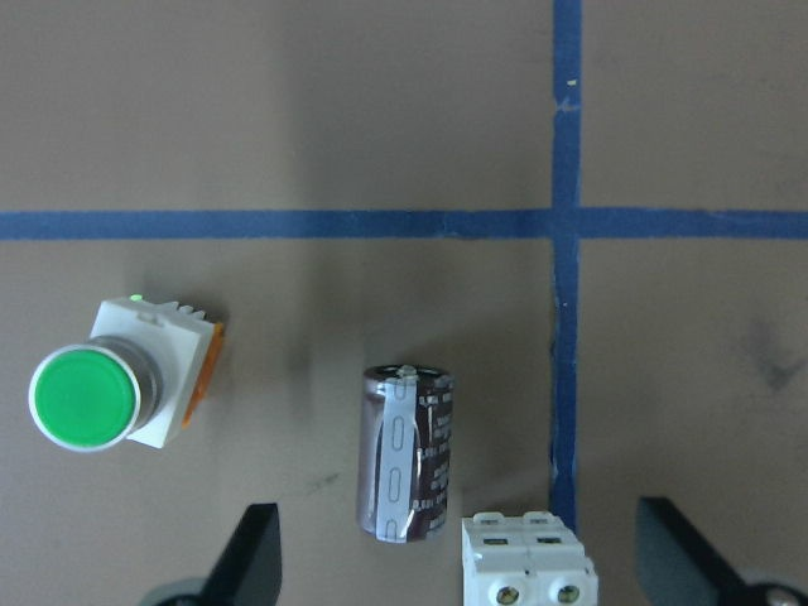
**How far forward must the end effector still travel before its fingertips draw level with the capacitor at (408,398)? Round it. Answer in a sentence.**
In the pointing direction, the distance still to close between the jaws and the capacitor at (408,398) is 2 cm.

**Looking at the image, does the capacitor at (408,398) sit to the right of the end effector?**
No

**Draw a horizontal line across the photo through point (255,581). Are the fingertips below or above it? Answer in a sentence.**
In the photo, the fingertips are above point (255,581).

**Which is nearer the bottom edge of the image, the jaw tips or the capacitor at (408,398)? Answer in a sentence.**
The jaw tips are nearer the bottom of the image than the capacitor at (408,398).

